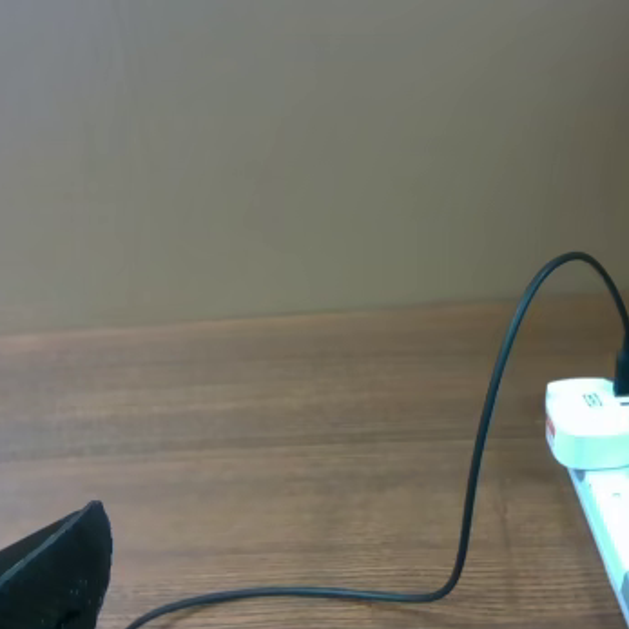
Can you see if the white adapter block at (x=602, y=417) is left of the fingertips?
No

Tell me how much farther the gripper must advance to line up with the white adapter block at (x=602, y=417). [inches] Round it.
8

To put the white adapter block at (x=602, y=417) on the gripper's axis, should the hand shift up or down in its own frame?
down

